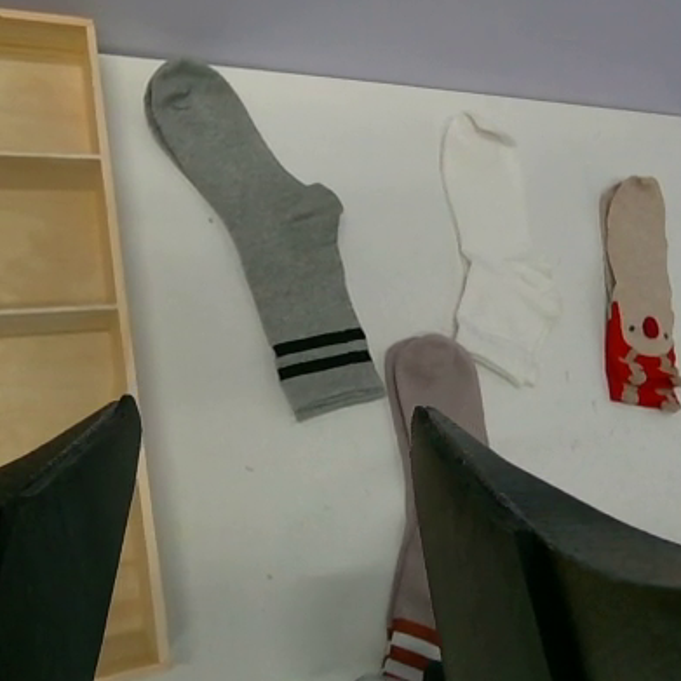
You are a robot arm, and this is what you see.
### How far does the hand have to reach forward to get level with the wooden tray at pixel [115, 352]? Measure in m. Roughly is fine.
0.20 m.

### The gripper needs to line up with the wooden tray at pixel [115, 352]; what side-to-side move does that take? Measure in m. Roughly is fine.
Left 0.12 m.

